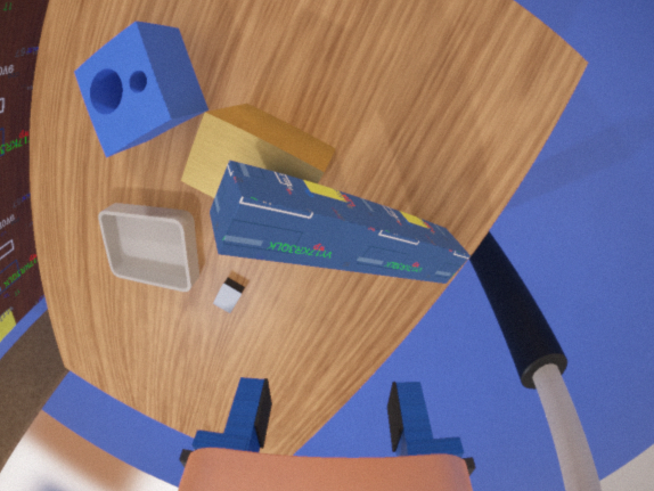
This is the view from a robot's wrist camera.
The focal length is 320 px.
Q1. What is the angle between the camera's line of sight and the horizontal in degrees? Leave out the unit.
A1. 61

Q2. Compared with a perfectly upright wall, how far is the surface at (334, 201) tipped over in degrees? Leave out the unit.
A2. 0

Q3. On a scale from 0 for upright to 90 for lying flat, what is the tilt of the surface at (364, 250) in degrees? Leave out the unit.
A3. 57

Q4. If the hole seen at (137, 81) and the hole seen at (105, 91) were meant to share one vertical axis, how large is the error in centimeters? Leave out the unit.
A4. 4

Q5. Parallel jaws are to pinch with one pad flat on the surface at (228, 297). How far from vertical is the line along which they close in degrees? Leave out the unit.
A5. 0

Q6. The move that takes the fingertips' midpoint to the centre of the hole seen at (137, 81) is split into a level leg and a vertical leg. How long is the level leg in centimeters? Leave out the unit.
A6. 25

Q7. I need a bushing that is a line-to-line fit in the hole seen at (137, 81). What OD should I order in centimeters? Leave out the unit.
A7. 2

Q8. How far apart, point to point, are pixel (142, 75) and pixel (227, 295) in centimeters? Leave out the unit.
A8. 29

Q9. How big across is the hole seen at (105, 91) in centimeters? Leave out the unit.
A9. 5

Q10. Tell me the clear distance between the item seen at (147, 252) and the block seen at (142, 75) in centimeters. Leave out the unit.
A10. 9

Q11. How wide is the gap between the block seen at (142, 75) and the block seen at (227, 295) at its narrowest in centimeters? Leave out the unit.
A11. 21

